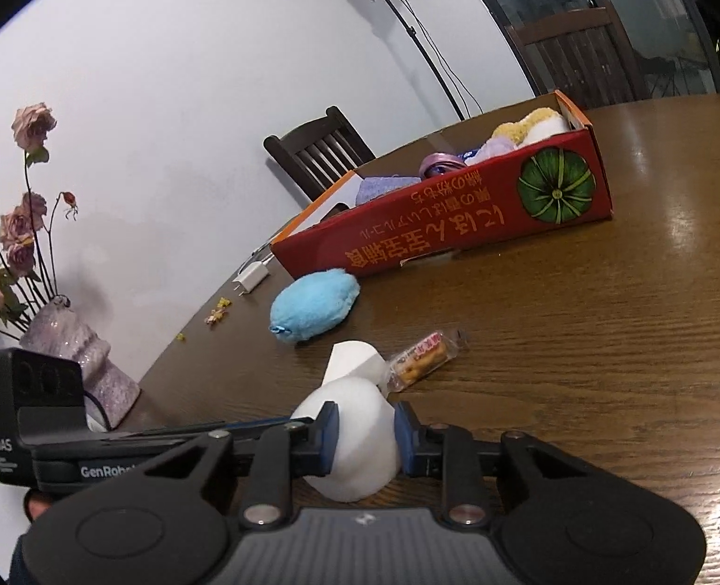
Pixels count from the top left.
the surface at (112, 392) to the surface at (476, 339) depth separation (centimeters) = 27.9
additional distance the surface at (371, 219) beyond the surface at (581, 517) (centimeters) = 25.1
the surface at (348, 294) range from camera (centimeters) = 29.5
nearer of the surface at (206, 89) and the surface at (279, 325) = surface at (279, 325)
the surface at (348, 294)–the surface at (581, 517) distance (centimeters) = 26.1
the surface at (206, 89) → the surface at (476, 339) length (centimeters) = 100.0
